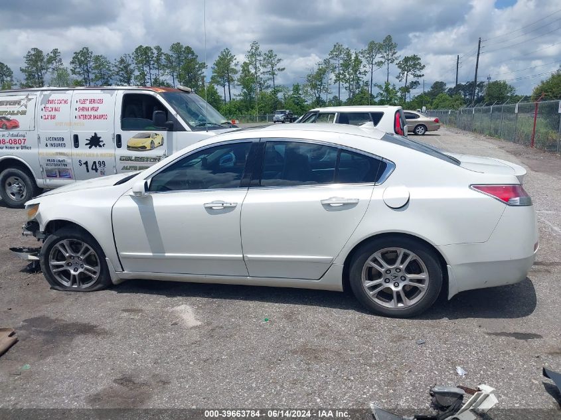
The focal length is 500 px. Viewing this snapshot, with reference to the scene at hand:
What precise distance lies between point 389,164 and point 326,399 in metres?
2.00

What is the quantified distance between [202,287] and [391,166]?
2287 mm

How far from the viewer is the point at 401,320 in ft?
13.8

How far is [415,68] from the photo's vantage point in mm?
62438

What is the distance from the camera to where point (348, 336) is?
156 inches

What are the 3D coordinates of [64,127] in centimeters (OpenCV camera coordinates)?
(-371, -142, 852)

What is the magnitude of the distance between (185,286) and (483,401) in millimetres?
3209

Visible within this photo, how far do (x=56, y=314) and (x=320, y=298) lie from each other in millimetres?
2446

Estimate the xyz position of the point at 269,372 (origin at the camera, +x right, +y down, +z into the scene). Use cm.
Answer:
(-8, 114, 348)

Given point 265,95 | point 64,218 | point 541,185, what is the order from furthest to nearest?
point 265,95 → point 541,185 → point 64,218

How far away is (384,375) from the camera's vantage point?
340 cm

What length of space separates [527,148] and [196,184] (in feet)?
64.3

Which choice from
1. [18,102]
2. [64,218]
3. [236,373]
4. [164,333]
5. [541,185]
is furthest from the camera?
[541,185]

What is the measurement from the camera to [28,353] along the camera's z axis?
3.83m

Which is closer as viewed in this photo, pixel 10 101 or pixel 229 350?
pixel 229 350

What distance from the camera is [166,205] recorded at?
4570mm

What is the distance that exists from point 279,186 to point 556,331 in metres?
2.55

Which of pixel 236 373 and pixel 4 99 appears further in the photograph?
pixel 4 99

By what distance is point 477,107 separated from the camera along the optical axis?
33.3 m

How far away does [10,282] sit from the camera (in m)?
5.37

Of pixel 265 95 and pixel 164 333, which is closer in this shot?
pixel 164 333

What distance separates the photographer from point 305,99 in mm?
58156

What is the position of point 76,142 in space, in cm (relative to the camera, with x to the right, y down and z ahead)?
(-350, -116, 848)
